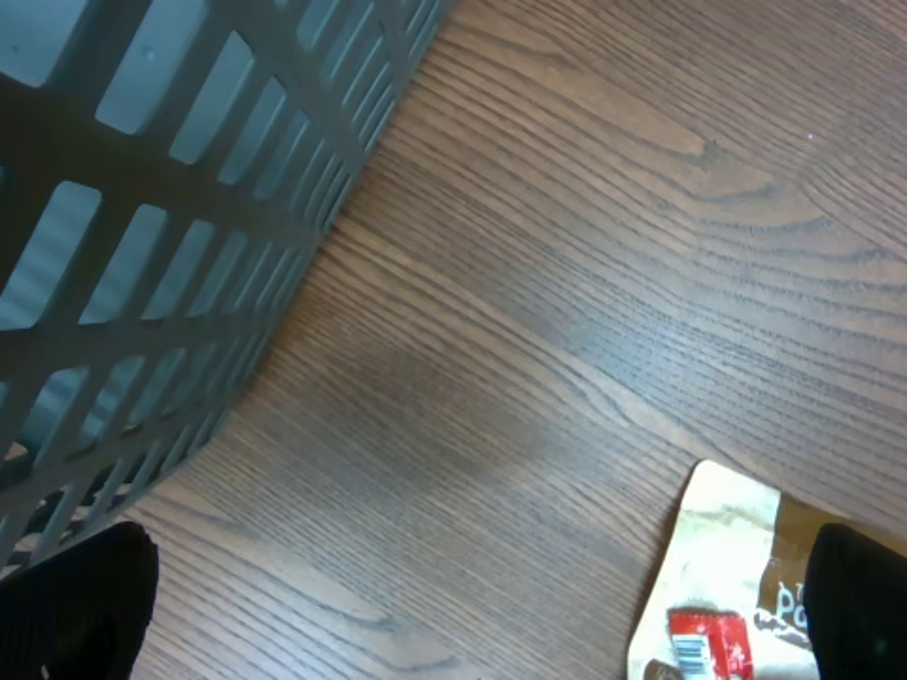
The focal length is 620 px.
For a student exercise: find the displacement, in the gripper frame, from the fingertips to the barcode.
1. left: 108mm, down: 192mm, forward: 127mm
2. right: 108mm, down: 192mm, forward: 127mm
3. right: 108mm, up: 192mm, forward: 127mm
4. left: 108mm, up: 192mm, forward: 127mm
2
